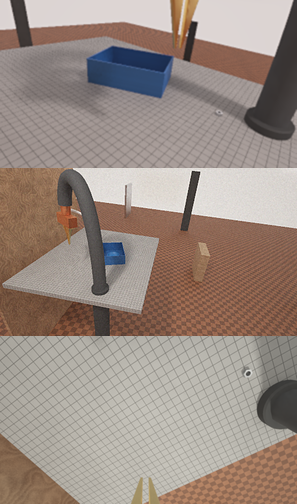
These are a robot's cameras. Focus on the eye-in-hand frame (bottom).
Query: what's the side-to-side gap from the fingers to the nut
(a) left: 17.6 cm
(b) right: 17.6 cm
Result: (b) right: 17.6 cm
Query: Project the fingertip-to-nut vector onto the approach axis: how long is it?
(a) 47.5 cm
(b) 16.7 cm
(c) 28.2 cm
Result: (b) 16.7 cm
